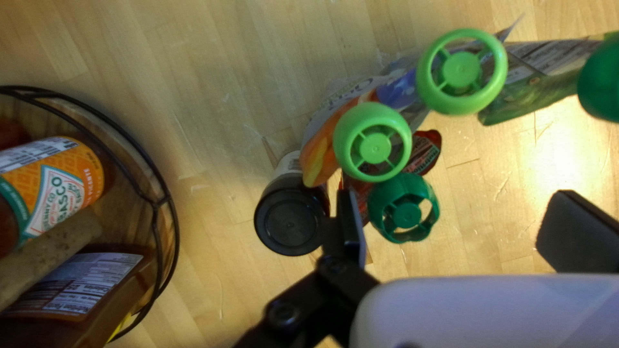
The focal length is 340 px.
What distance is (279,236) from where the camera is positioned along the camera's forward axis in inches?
7.75

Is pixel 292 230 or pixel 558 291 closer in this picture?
pixel 558 291

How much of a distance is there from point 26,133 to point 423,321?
31.9 cm

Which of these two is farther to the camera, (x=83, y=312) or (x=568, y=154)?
(x=568, y=154)

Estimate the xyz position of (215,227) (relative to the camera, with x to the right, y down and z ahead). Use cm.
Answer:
(-8.7, 4.4, 31.9)

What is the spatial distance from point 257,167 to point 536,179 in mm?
241

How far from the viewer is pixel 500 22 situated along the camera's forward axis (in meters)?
0.252

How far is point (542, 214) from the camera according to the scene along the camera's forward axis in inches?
11.80

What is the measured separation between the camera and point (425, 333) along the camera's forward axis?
0.068 m

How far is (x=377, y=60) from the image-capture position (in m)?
0.264

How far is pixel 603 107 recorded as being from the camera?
119 mm

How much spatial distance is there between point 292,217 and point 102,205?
0.191 m

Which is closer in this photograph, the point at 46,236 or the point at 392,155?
the point at 392,155

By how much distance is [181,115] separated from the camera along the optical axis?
0.286 m

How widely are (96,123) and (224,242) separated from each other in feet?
0.486

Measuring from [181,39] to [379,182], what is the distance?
20.8cm

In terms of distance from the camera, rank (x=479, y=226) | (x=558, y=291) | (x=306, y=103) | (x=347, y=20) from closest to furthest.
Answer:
(x=558, y=291)
(x=347, y=20)
(x=306, y=103)
(x=479, y=226)

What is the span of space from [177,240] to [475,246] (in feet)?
0.897

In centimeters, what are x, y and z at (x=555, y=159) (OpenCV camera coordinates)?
(20.8, -1.8, 28.3)

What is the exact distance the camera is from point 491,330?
0.222ft

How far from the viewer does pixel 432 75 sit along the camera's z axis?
0.129 m

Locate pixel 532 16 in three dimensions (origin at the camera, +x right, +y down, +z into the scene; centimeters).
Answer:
(16.6, -12.1, 24.9)

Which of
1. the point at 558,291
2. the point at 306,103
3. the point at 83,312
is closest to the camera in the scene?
the point at 558,291
